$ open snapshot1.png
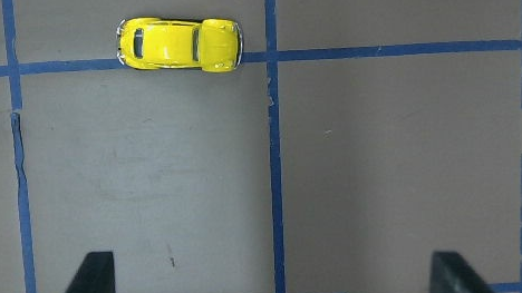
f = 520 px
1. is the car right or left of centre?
left
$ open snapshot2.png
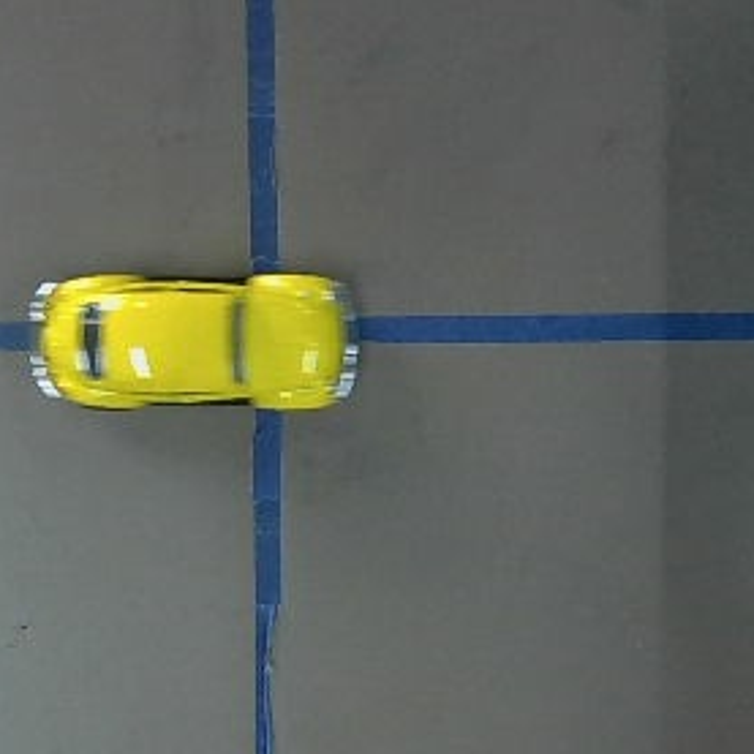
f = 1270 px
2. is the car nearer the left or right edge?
left
